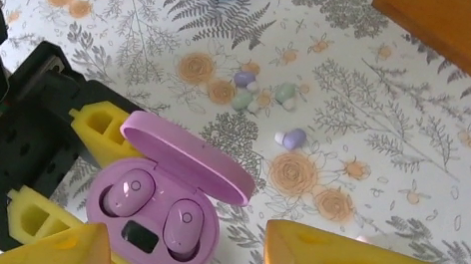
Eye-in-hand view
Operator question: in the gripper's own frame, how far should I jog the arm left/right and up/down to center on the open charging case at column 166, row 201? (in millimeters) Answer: 8 mm to the left, 40 mm down.
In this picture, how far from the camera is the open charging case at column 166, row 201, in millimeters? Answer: Around 165 mm.
